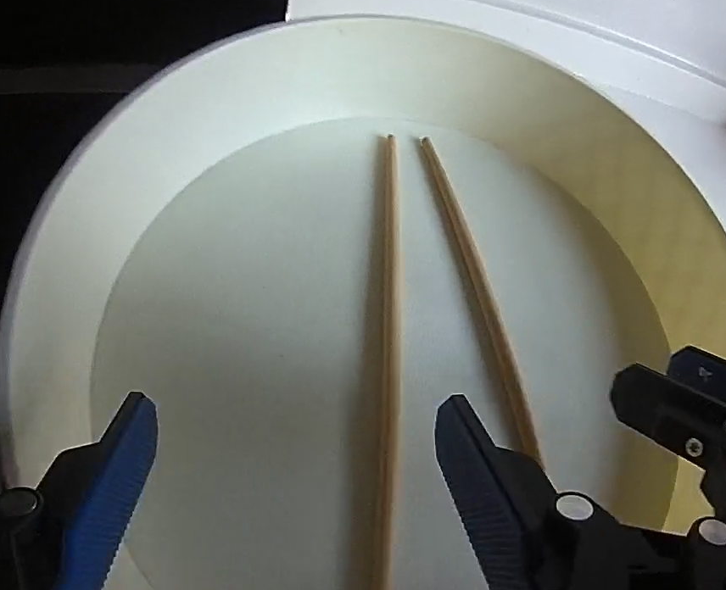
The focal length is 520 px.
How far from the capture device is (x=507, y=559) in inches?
3.03

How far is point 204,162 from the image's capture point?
0.213 metres

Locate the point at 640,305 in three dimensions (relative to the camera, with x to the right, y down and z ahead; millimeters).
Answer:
(144, 7, 243)

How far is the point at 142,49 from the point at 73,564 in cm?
26.5

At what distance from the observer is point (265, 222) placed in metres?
0.213

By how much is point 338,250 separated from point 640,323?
6.17 inches

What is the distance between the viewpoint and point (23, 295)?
12.2cm

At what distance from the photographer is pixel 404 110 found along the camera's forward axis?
24.8cm

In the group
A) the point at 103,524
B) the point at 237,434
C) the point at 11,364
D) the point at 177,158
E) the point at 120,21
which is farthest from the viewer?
the point at 120,21

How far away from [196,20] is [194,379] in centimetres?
18.4

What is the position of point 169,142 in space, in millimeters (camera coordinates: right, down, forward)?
(-74, -59, 186)

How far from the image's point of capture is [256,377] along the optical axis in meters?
0.185

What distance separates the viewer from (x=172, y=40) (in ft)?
0.800

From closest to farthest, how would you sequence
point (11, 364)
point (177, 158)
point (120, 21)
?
1. point (11, 364)
2. point (177, 158)
3. point (120, 21)

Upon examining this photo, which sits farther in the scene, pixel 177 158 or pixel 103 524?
pixel 177 158

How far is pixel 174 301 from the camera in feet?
0.622

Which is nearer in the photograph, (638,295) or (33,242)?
(33,242)

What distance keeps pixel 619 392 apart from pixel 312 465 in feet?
0.345

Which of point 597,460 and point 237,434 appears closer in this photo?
point 237,434

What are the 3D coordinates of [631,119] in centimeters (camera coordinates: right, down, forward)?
(13.1, -8.1, 21.7)

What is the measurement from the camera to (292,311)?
0.654ft

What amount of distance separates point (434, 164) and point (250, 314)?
115 millimetres

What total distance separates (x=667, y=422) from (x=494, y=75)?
176 millimetres
